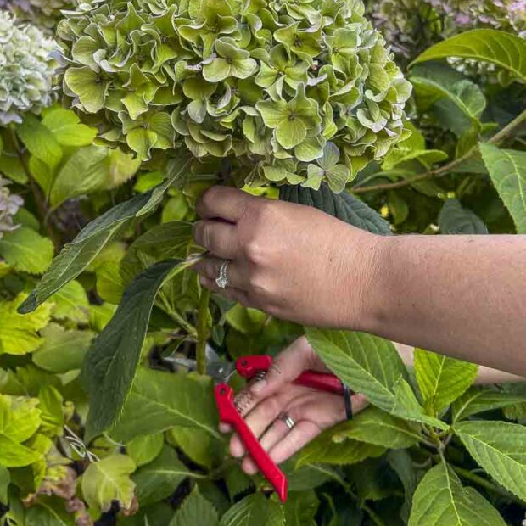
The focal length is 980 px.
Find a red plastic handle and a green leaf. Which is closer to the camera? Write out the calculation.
Red plastic handle: pixel (249, 440), depth ≈ 66.2 cm
Green leaf: pixel (120, 348), depth ≈ 57.9 cm
Compare the depths: 57.9 < 66.2
Answer: green leaf
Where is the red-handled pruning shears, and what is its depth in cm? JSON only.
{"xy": [233, 413], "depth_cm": 67.6}
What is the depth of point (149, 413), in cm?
68.5
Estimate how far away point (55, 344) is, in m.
0.709
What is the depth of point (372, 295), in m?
0.512
